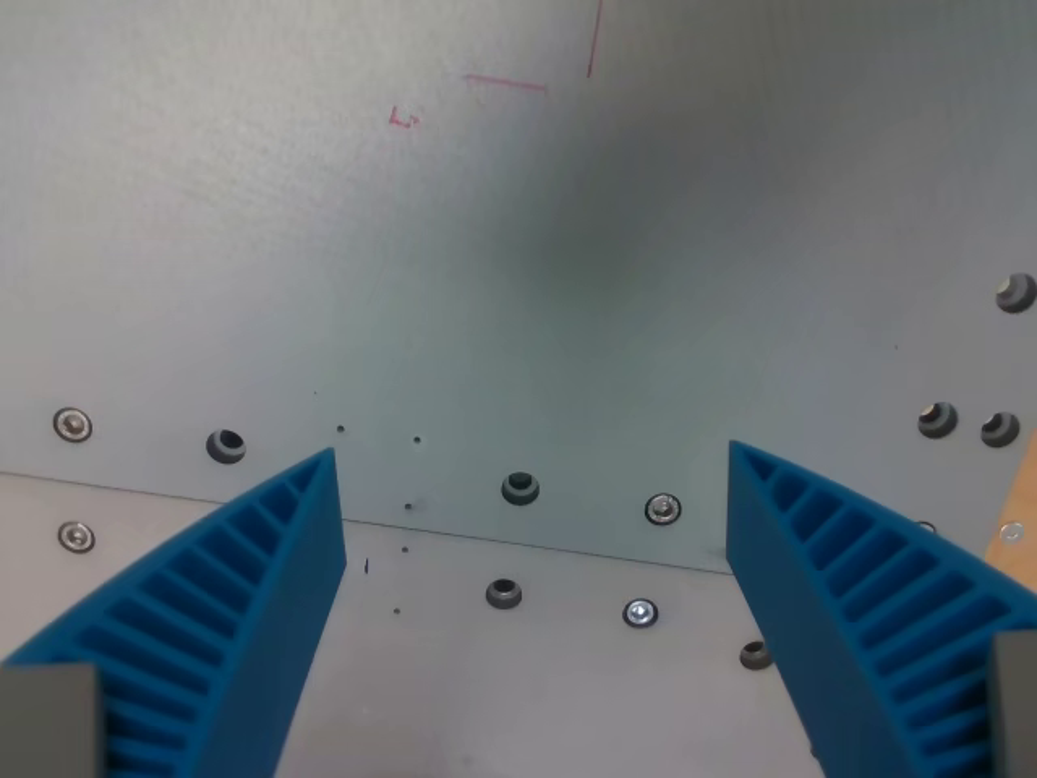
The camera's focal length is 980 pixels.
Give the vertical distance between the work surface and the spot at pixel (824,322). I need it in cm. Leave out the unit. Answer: 0.0
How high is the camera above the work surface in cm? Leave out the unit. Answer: 42.5
